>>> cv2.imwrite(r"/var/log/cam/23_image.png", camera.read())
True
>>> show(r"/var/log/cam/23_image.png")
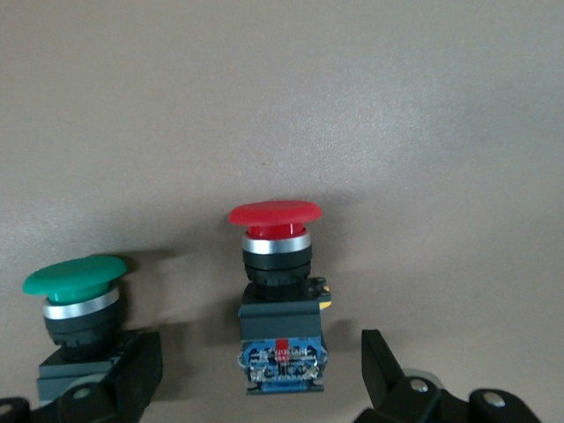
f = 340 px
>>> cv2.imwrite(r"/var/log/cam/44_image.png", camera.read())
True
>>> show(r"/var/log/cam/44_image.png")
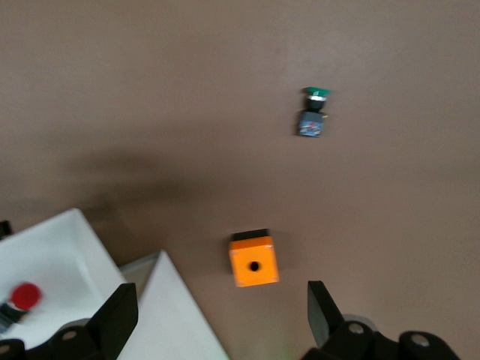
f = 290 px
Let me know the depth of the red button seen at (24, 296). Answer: about 41.0 cm
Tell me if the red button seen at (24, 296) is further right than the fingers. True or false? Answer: false
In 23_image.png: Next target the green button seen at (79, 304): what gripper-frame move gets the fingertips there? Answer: left by 7.5 cm / up by 2.4 cm / back by 1.9 cm
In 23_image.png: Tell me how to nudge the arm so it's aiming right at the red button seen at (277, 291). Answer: right by 0.8 cm / up by 2.8 cm
